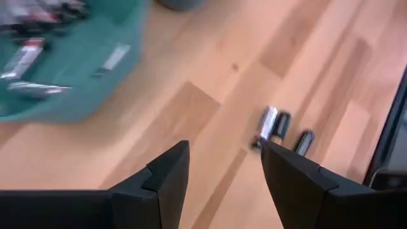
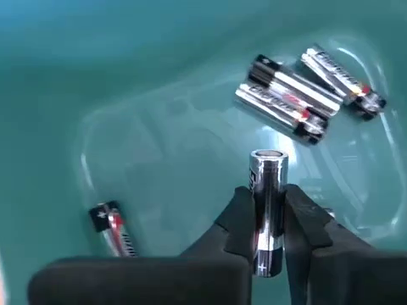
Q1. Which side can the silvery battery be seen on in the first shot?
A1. left

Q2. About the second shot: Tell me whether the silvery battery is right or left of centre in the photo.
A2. right

